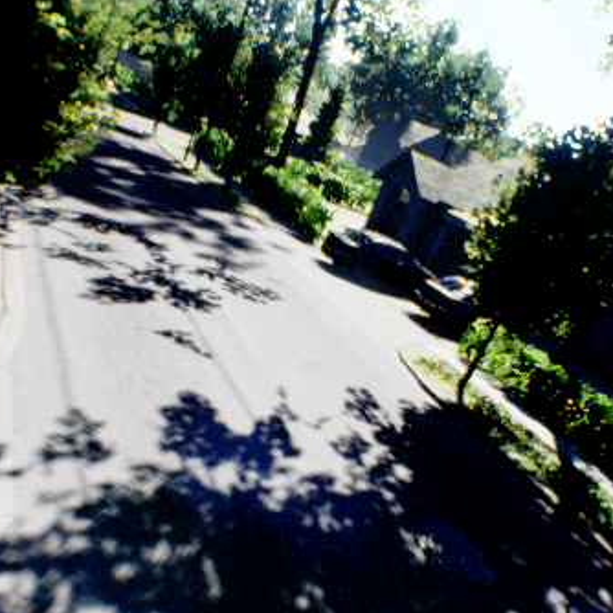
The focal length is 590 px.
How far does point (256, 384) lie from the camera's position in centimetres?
997

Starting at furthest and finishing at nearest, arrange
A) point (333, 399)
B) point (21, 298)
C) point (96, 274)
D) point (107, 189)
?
point (107, 189) → point (96, 274) → point (333, 399) → point (21, 298)

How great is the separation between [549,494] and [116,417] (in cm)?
764

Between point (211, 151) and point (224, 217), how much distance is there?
52.7 ft

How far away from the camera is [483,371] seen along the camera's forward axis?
16526 millimetres

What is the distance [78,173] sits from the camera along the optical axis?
20008mm

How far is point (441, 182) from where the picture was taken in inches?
1385

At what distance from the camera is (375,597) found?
239 inches

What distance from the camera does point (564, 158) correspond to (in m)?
12.1

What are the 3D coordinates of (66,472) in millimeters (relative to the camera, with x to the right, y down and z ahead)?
(-2537, 1771, 6000)

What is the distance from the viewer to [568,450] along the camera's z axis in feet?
42.7

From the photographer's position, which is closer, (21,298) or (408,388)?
(21,298)

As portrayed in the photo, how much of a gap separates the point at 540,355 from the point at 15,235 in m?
13.3

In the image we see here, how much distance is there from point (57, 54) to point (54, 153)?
1256mm

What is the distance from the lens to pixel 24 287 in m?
10.0

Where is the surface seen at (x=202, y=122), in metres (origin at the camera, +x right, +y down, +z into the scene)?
(-5.72, -9.92, 33.23)

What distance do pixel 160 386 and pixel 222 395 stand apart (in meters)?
1.02

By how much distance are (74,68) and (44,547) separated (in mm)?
5892

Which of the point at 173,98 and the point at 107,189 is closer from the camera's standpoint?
the point at 107,189

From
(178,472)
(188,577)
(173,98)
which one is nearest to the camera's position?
(188,577)

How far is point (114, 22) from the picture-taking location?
27.1 ft

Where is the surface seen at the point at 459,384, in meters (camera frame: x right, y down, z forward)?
(3.61, 1.90, 13.87)

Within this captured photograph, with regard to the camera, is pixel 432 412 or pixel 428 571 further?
pixel 432 412
